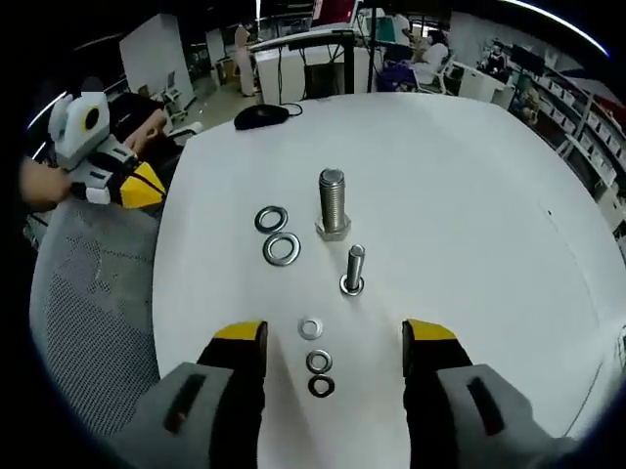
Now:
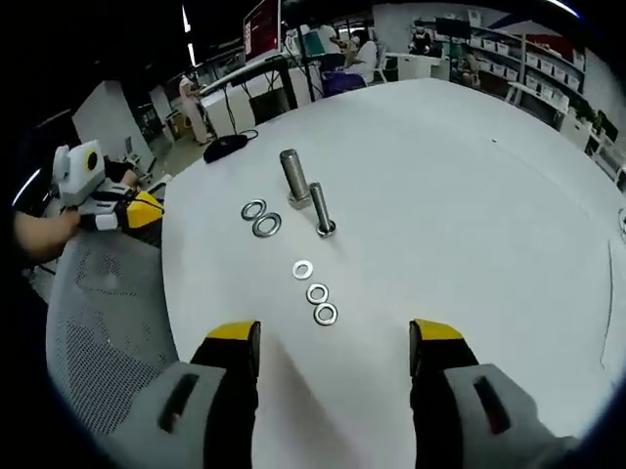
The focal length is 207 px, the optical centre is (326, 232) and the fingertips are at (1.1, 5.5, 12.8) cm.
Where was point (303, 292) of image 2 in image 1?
[306, 355]
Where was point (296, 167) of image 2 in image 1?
[338, 198]
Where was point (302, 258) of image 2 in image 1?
[313, 313]
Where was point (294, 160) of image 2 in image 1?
[338, 190]
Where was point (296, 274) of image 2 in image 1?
[303, 329]
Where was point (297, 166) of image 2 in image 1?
[339, 196]
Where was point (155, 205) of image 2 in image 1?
[154, 186]
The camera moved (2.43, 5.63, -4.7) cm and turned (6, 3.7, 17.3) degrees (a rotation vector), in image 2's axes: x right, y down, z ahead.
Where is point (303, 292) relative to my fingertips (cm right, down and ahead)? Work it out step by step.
Same point in image 1: (306, 355)
Lens distortion: too large to triangulate
Depth by eye ≈ 17.2 cm
Right of the camera ≈ -2.0 cm
Down from the camera ≈ 5.2 cm
Offset = (right, down, depth) - fingertips = (-2.0, 5.2, 17.2) - (1.1, 5.5, 12.8) = (-3.1, -0.3, 4.4) cm
Between the fingers? no
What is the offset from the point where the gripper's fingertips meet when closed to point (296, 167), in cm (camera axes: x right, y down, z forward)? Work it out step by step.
Same point in image 1: (338, 198)
Lens distortion: small
Without the rotation = (338, 198) rotated by (-6, -3.7, -17.3) degrees = (317, 220)
Shift in y = 220 - 167 = 53 px
Pixels from centre = 220 - 232 = -12 px
Depth = (focal length * move down - pixels from centre * move ahead) / shift = (207 * 5.63 - (-12) * (-4.7)) / 53 = (1165.41 - 56.4) / 53 = 1109.01 / 53 = 20.9 cm
Right of the camera ≈ -3.2 cm
Down from the camera ≈ -6.9 cm
Offset = (right, down, depth) - fingertips = (-3.2, -6.9, 20.9) - (1.1, 5.5, 12.8) = (-4.3, -12.4, 8.1) cm
Between the fingers? no
